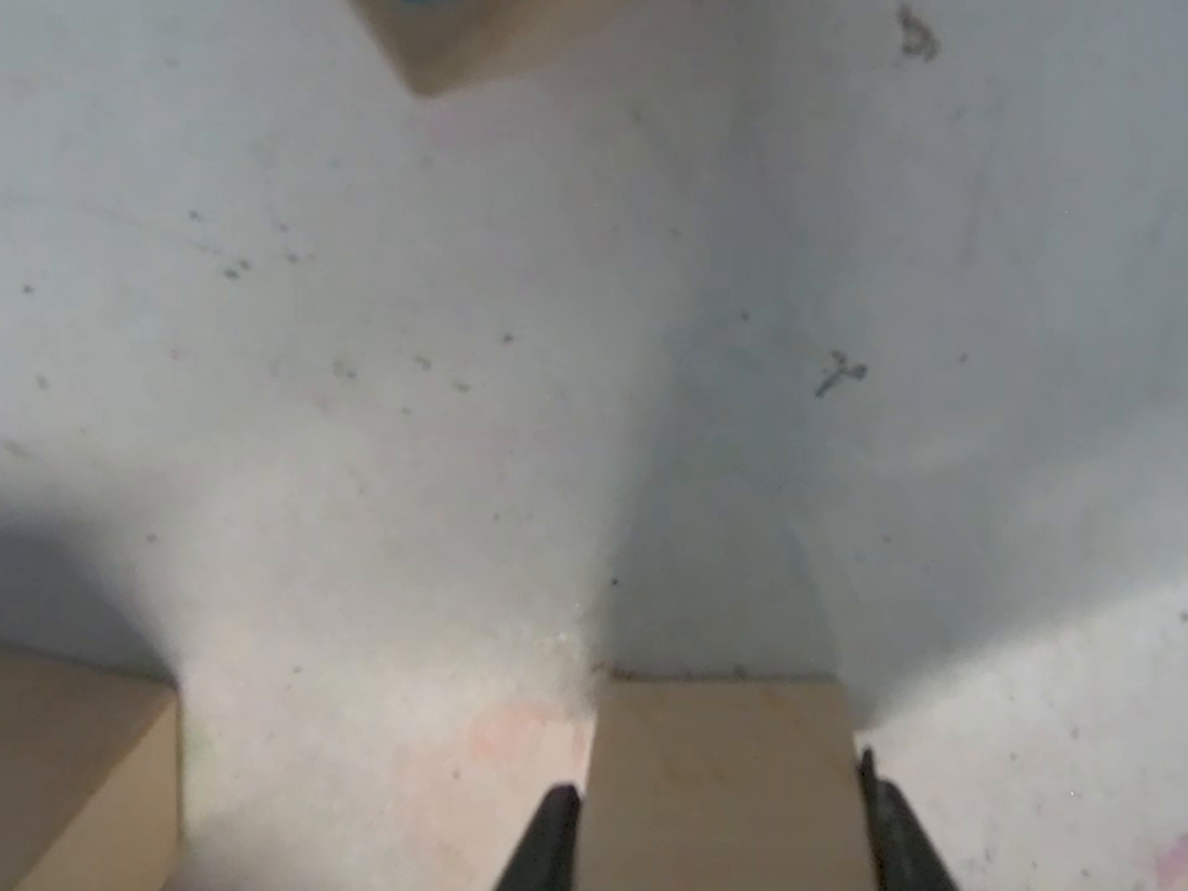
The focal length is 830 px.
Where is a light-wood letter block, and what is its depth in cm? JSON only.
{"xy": [728, 878], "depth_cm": 7.7}
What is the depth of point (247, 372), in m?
0.092
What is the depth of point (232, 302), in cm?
9.0
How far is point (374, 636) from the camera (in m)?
0.104
